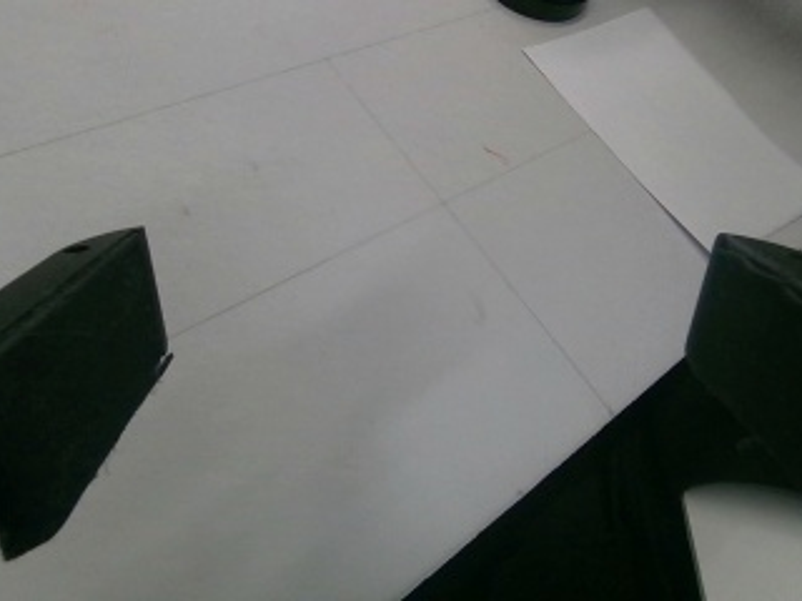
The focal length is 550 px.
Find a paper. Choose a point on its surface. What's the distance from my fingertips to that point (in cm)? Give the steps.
Where the fingertips would meet: pixel (412, 277), depth ≈ 10.8 cm
Paper: pixel (725, 181), depth ≈ 27.6 cm
Forward = object depth - fingertip depth = 27.6 - 10.8 = 16.8 cm
Right of the fingertips ≈ 16.7 cm
Down from the fingertips ≈ -5.6 cm
Distance = sqrt(forward^2 + right^2 + down^2) = sqrt(16.8^2 + 16.7^2 + (-5.6)^2) = 24.3 cm
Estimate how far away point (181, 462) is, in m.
0.163
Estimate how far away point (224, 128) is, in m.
0.222
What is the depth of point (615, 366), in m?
0.212
